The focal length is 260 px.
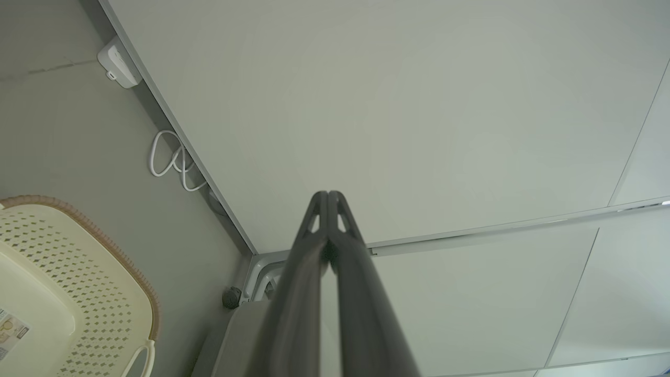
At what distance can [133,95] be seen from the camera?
0.633 m

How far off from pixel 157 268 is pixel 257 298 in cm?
35.4

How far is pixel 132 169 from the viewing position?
23.22 inches

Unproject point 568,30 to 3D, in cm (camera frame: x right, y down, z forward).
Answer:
(49.8, -31.9, 51.9)

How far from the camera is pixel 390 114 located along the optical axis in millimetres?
631

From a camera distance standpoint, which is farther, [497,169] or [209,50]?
[497,169]

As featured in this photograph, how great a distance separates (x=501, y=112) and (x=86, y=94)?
37.15 inches

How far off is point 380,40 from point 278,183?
1.488 feet

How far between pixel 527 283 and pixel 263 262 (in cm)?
102.9

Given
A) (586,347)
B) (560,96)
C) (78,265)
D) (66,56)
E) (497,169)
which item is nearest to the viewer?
(78,265)

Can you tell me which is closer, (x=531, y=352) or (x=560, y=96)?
(x=560, y=96)

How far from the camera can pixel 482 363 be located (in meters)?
1.373

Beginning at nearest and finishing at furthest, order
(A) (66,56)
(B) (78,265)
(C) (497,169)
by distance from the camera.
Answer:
(B) (78,265) < (A) (66,56) < (C) (497,169)

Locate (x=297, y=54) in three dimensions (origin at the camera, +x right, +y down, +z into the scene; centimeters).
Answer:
(-8.2, -27.6, 56.0)

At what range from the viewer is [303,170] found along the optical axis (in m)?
0.722

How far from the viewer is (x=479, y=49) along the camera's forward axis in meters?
0.547

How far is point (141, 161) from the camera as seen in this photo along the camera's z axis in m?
0.617

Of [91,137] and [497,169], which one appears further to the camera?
[497,169]

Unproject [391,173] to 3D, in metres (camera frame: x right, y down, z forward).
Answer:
(0.161, -0.017, 0.723)

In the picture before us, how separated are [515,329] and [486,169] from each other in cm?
96.7

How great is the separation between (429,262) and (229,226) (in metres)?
0.733

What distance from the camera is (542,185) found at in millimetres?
733

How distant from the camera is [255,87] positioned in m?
0.599
